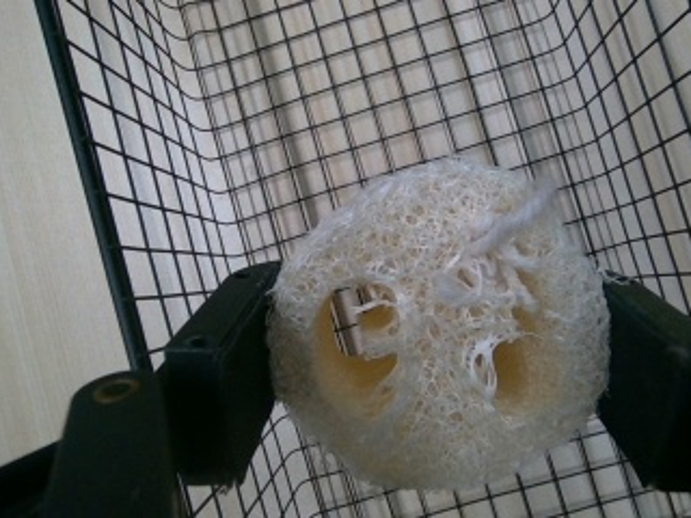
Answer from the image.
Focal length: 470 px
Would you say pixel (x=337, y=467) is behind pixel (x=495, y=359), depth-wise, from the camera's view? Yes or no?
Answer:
yes
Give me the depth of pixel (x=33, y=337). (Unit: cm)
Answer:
20.2 centimetres
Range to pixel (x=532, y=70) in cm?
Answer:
17.6 centimetres
